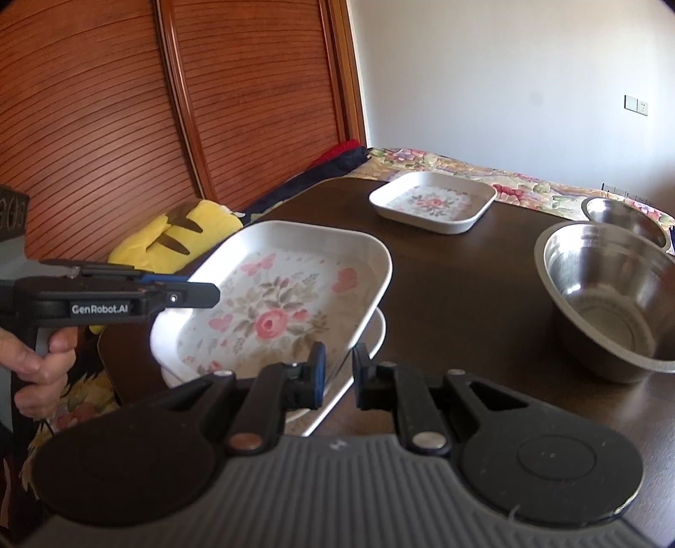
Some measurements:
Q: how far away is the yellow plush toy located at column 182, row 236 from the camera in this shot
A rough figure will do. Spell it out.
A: six hundred one millimetres
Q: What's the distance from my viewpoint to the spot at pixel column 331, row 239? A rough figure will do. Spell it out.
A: one hundred eighty-seven millimetres
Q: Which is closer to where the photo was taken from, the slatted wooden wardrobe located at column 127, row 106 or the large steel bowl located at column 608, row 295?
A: the large steel bowl
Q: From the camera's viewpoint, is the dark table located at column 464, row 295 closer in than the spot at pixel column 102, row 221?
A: yes
